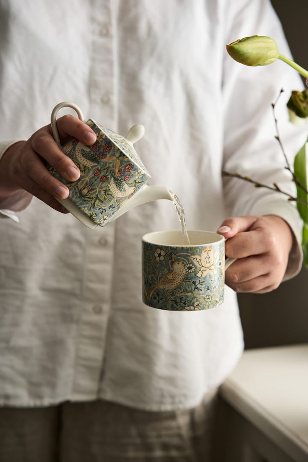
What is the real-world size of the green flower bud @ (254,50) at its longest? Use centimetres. 4.9 cm
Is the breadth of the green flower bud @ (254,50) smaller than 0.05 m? Yes
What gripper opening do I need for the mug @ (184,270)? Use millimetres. 88 mm
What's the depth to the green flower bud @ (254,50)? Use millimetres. 665 mm
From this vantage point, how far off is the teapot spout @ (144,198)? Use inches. 30.4 in
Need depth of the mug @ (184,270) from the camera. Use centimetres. 75.2 cm
